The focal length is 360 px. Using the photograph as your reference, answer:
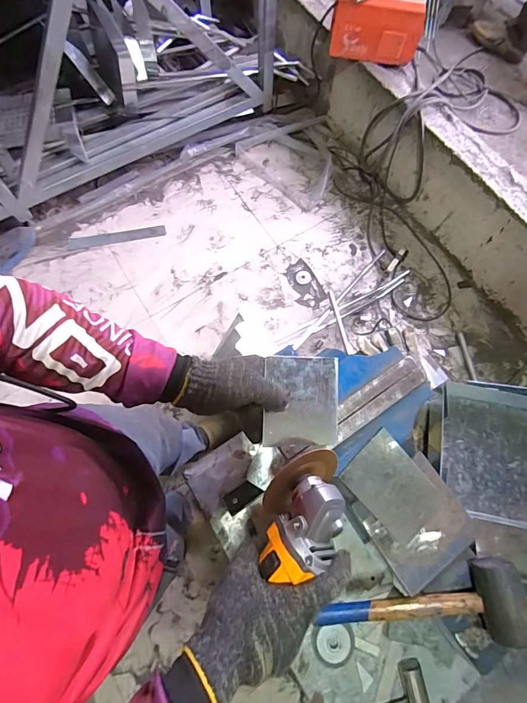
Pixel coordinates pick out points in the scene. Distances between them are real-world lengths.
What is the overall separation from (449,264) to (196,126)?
1.242m

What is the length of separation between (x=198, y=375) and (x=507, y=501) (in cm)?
65.8

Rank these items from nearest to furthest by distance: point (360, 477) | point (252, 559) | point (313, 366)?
point (252, 559) < point (313, 366) < point (360, 477)

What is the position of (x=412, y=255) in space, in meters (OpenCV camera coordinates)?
(0.633, -0.410, 1.492)

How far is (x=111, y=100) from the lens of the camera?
141.9 centimetres

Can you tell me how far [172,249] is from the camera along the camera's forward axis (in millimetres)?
1523

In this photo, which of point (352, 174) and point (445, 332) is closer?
point (445, 332)

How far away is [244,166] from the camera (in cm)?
164.2

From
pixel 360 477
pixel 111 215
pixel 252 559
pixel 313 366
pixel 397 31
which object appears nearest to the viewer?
pixel 252 559

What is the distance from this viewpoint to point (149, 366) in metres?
0.392

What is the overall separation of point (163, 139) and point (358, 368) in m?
1.478

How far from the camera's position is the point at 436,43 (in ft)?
4.520

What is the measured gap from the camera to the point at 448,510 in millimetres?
587

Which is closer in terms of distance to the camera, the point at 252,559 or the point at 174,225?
the point at 252,559

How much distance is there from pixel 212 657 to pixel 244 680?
1.86 inches

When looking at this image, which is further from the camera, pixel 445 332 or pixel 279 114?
pixel 279 114

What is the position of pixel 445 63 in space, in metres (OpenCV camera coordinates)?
(0.731, -1.157, 1.355)

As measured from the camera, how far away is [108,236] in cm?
153.5

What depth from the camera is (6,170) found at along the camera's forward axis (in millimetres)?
1361

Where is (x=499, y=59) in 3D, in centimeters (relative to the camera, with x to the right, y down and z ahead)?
(99.3, -123.1, 141.1)

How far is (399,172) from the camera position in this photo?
4.725ft

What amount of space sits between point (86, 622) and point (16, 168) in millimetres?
1618

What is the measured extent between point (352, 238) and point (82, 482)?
1.438 meters
